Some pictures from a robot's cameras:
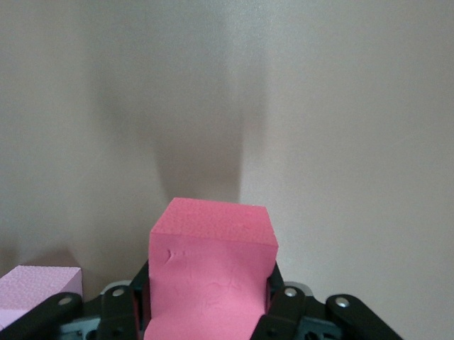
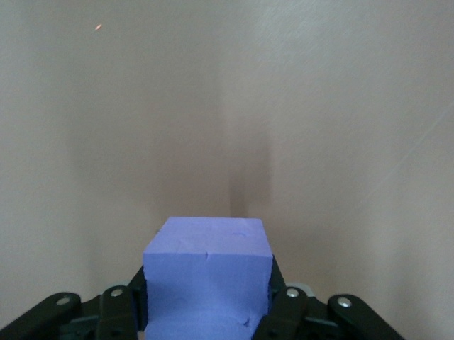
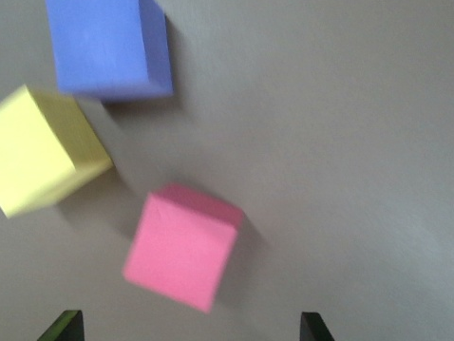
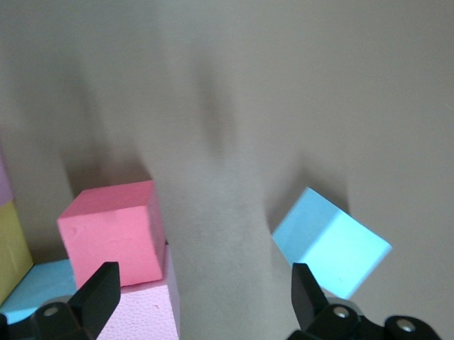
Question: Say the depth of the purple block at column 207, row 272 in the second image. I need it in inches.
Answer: 4.8 in

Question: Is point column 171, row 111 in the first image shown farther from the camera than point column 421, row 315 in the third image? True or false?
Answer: false

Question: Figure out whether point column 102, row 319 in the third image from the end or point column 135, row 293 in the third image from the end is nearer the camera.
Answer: point column 102, row 319 in the third image from the end

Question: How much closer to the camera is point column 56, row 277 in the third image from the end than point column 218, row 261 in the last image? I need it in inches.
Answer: 2.2 in

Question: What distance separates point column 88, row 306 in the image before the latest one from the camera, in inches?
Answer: 12.0 in

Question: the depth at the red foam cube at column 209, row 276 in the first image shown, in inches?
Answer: 4.9 in

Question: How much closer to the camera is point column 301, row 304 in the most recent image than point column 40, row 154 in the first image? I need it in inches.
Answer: 4.2 in

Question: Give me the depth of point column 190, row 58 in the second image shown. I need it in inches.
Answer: 7.7 in

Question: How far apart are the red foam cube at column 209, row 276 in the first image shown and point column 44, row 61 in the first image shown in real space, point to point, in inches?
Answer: 8.8 in

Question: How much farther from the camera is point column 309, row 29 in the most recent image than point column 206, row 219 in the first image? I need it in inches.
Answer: 3.9 in

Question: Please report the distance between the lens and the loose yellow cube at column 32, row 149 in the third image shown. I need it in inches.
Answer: 9.2 in

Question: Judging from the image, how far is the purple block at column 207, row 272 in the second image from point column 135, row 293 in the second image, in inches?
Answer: 1.3 in

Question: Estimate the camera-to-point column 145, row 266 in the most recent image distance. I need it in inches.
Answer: 8.1 in

